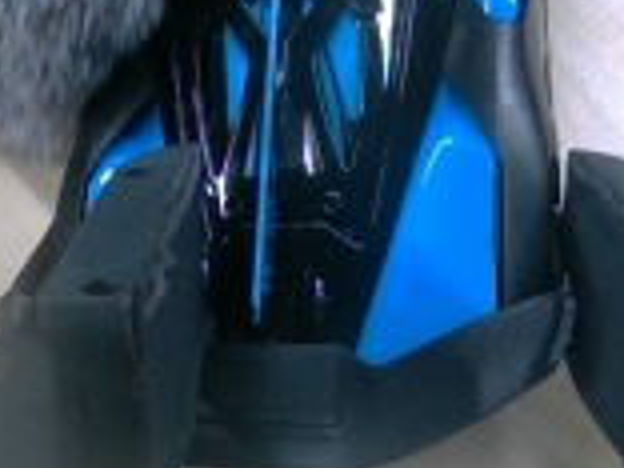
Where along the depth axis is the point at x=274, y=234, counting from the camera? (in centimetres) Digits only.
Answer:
8.9
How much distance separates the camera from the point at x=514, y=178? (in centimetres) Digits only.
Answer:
9.0
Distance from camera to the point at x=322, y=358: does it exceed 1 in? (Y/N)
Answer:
Y.
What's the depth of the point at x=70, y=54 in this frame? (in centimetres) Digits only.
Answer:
10.3
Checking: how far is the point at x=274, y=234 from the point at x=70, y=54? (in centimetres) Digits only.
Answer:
3.6
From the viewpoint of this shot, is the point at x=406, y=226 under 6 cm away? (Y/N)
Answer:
N.
